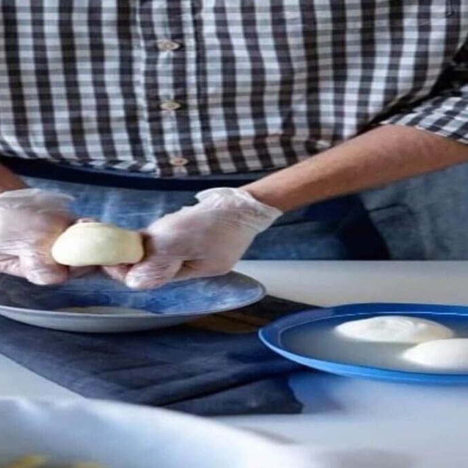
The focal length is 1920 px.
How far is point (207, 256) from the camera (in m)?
1.594
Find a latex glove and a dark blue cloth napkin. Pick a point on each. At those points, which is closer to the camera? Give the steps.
Latex glove: at (200, 239), depth ≈ 159.8 cm
Dark blue cloth napkin: at (124, 358), depth ≈ 141.4 cm
Comparison: 141.4 < 159.8
Answer: dark blue cloth napkin
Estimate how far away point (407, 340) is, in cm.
142.0
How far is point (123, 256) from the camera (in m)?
1.539
